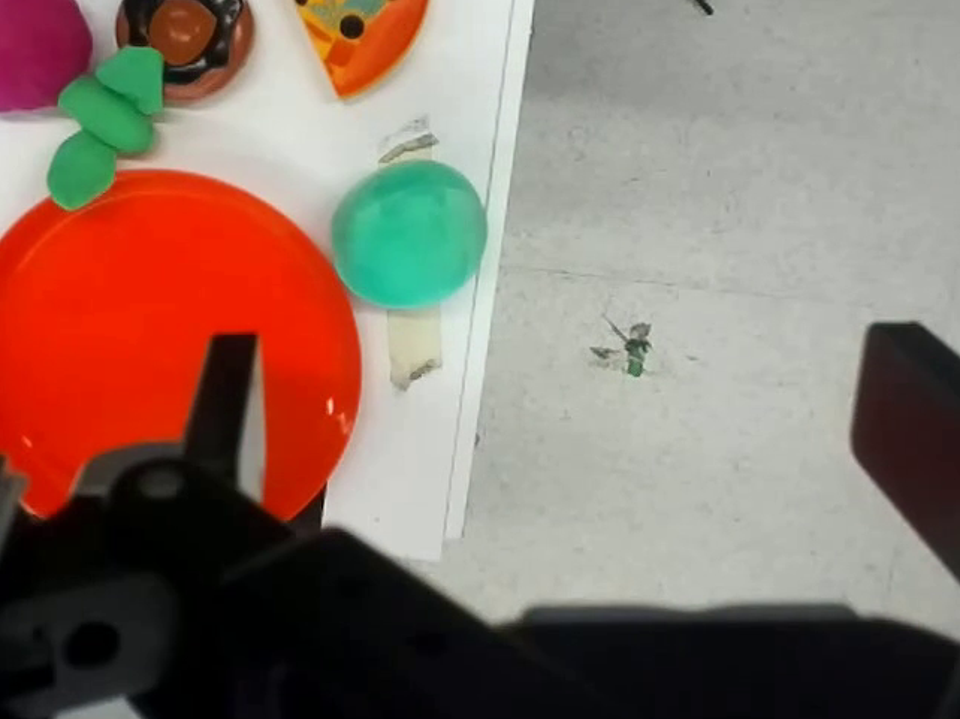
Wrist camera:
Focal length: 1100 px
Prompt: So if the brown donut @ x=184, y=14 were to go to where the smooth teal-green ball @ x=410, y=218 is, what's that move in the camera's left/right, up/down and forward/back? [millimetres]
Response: 95 to the right, then 88 down, then 19 back

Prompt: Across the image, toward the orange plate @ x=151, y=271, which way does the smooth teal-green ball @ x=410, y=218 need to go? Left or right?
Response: left

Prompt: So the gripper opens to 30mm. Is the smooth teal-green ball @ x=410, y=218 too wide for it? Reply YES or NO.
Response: YES.

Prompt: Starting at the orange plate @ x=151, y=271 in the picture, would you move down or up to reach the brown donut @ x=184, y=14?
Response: up

